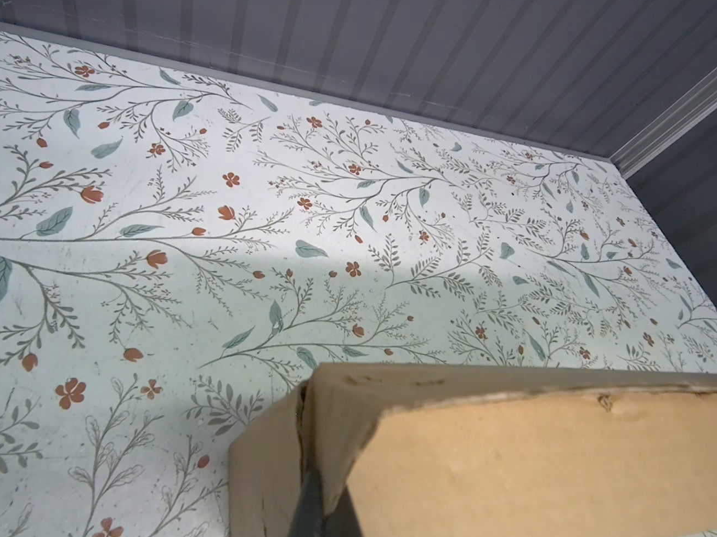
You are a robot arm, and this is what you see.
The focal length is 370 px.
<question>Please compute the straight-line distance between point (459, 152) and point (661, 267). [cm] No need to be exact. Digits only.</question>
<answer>35</answer>
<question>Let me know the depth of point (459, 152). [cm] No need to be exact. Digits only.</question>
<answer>55</answer>
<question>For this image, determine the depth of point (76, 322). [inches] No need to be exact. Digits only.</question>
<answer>9</answer>
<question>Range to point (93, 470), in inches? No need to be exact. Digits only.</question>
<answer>8</answer>
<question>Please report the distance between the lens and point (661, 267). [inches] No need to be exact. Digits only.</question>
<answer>24</answer>
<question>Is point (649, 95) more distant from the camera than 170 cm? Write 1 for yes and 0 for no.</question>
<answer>0</answer>
